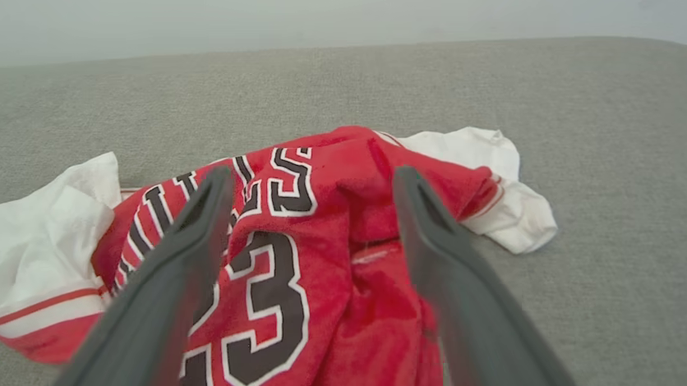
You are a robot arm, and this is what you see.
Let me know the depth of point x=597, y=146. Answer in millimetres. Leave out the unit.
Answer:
296
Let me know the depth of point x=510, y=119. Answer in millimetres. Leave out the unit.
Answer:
320
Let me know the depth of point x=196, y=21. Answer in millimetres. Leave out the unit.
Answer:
585
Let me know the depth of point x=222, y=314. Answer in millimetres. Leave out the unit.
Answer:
198
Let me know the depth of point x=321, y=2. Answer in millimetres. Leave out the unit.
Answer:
560
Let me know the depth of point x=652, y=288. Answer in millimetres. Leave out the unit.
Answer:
222
